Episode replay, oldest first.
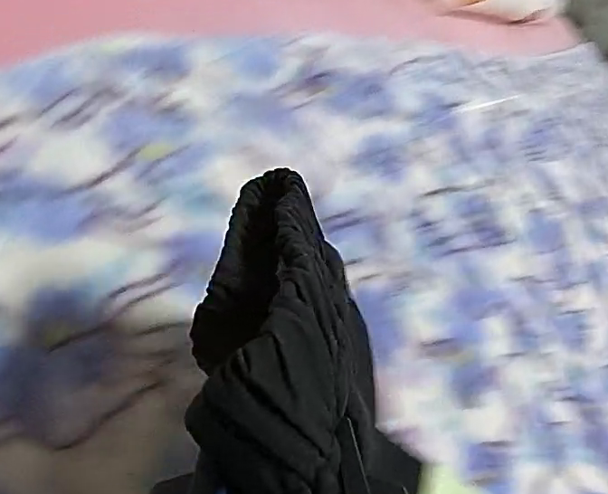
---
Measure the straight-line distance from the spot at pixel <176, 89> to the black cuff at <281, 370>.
25.8 centimeters
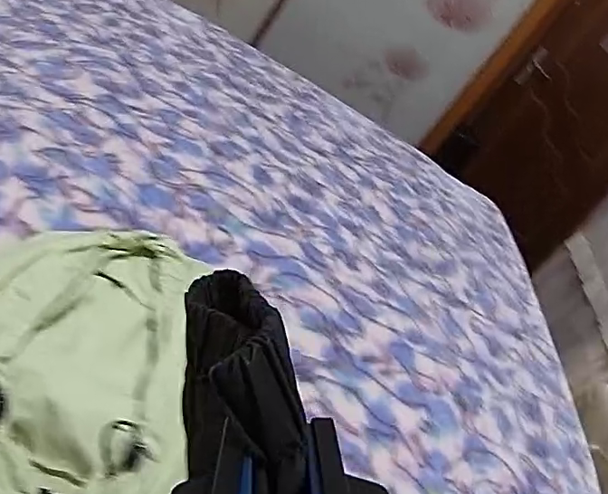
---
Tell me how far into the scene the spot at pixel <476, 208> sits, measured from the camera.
125.9 centimeters
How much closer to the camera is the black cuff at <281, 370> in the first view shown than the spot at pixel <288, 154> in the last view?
80.6 centimeters
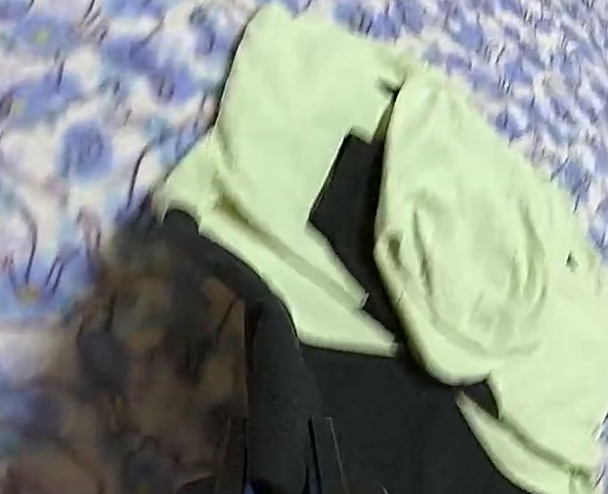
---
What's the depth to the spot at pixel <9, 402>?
33.0 centimeters
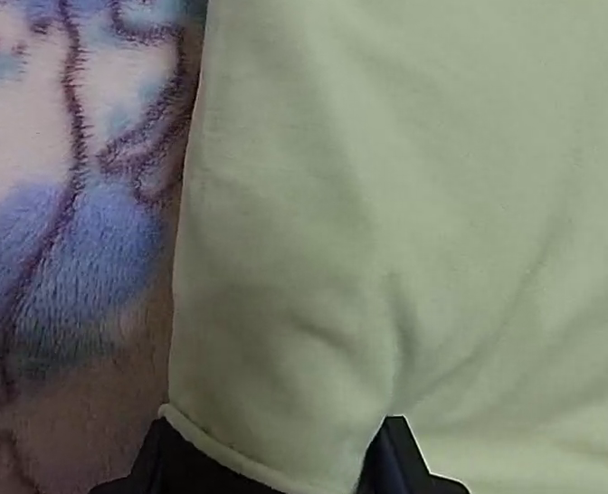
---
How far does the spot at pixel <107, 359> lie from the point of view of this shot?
12.3 centimeters
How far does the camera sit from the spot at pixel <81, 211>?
12.0 centimeters
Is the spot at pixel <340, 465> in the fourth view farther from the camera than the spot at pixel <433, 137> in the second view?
no
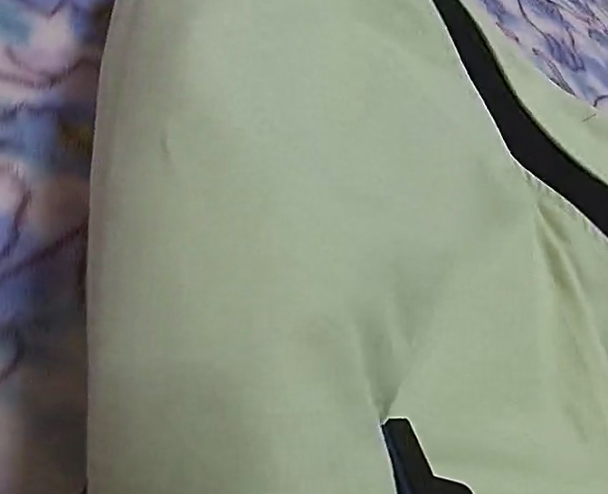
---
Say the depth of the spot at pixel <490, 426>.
15.6 centimeters
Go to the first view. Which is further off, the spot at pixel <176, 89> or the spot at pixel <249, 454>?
the spot at pixel <176, 89>
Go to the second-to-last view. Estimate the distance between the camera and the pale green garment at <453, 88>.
12.8 centimeters
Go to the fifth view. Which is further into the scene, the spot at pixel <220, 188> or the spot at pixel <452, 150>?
the spot at pixel <452, 150>
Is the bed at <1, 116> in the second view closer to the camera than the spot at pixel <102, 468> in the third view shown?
no
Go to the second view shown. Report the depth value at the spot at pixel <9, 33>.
70.6 centimeters
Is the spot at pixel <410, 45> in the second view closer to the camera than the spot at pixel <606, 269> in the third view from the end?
no
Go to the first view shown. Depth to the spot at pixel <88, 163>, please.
25.6 centimeters
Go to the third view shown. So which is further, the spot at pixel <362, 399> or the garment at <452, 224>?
the garment at <452, 224>
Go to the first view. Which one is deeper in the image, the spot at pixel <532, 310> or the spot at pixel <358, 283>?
the spot at pixel <532, 310>
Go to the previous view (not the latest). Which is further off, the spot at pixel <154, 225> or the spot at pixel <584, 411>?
the spot at pixel <584, 411>
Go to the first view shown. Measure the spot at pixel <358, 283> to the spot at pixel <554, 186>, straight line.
32.1 centimeters
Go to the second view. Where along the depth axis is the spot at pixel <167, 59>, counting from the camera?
94.2 centimeters
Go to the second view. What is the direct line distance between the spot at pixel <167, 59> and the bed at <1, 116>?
45.3 centimeters
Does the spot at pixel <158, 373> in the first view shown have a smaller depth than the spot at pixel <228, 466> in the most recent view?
no
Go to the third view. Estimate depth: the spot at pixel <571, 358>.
57.6 centimeters
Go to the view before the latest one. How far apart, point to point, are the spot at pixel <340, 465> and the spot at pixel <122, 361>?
5.7 centimeters
